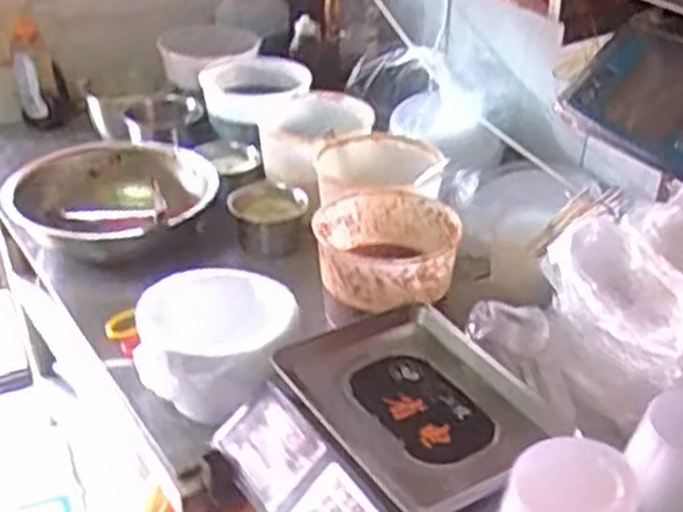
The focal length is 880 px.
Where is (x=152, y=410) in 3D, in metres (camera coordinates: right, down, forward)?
(-0.240, 0.197, 1.119)

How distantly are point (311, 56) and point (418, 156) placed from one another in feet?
1.756

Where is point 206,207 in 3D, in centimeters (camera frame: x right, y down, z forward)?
(-21.3, -7.5, 142.9)

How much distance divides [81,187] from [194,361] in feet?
2.193

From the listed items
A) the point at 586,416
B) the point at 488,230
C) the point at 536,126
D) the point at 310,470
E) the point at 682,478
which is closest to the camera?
the point at 682,478

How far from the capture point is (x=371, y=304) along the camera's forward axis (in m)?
1.161

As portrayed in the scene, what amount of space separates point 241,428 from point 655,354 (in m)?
0.503

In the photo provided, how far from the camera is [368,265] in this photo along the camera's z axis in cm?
115.8

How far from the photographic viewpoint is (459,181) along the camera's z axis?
4.952 ft

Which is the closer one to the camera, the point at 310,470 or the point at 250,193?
the point at 310,470

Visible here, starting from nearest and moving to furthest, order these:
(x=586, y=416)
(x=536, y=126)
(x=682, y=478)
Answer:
(x=682, y=478) → (x=586, y=416) → (x=536, y=126)

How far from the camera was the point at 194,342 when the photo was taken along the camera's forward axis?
1043 mm

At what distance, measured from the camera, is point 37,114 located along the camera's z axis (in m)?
1.799

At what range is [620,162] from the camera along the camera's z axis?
1.488 m

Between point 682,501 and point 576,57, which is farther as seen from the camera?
point 576,57

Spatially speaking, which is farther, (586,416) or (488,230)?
(488,230)

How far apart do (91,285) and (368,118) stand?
532 mm

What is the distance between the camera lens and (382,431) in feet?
3.220

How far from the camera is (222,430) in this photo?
1.041 m

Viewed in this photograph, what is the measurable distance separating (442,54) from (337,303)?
663mm

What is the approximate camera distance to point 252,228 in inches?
56.73

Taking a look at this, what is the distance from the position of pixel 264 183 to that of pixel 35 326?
852 mm

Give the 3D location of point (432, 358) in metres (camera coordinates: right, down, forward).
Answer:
(0.117, 0.133, 1.123)
